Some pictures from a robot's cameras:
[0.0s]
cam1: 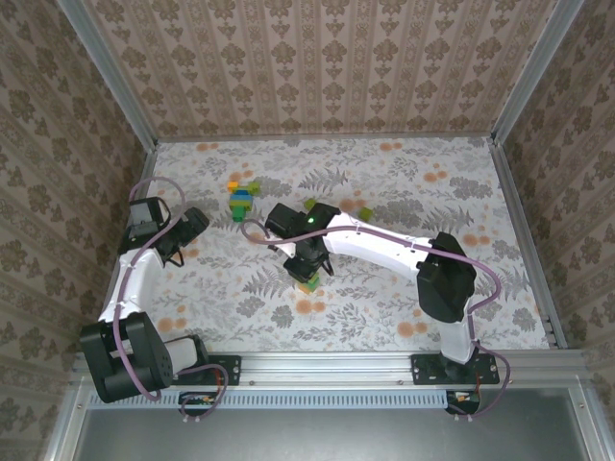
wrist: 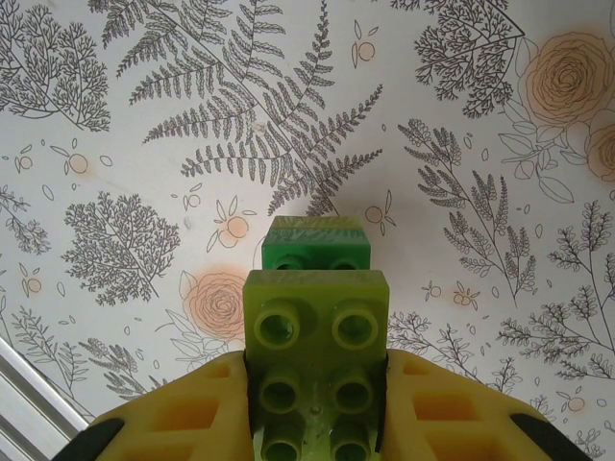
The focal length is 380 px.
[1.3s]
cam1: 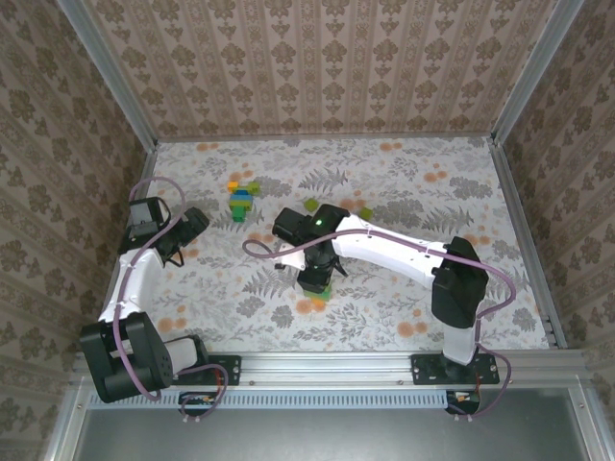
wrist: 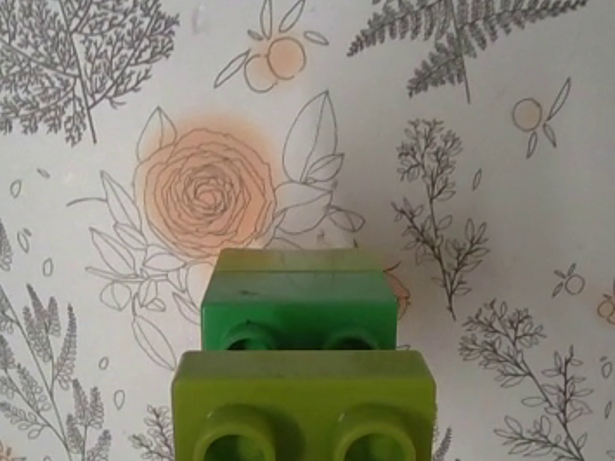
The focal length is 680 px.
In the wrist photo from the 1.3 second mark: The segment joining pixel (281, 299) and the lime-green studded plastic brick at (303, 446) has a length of 3.3 cm.
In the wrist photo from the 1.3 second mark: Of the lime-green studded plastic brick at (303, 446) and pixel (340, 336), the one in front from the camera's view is the lime-green studded plastic brick at (303, 446).
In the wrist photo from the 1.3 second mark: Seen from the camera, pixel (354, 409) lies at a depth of 7.9 cm.
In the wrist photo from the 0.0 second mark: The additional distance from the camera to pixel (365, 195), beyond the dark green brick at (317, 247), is 7.2 cm.
